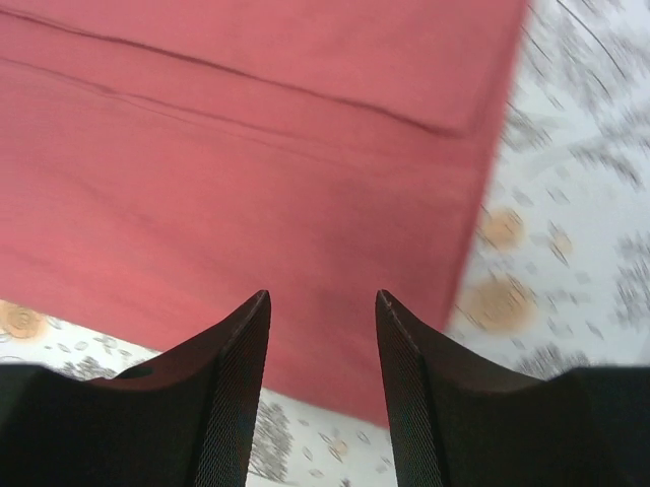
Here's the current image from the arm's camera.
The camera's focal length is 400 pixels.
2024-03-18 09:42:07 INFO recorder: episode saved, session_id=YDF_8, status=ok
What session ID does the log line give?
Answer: The session ID is YDF_8.
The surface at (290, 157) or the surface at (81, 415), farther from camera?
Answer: surface at (290, 157)
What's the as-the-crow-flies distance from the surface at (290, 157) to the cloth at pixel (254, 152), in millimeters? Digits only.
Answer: 20
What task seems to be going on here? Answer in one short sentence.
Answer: The gripper seems to be handling or folding a red cloth.
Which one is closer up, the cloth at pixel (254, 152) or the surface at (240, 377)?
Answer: surface at (240, 377)
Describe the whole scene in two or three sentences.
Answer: A red cloth with a folded or creased part near the top lies on a white surface printed with grey and tan patterns. Two black gripper fingers reach in from the bottom of the view, open and with nothing held between them.
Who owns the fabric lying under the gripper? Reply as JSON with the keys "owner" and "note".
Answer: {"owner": null, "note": "The photo does not show who owns the fabric, so I can't tell."}
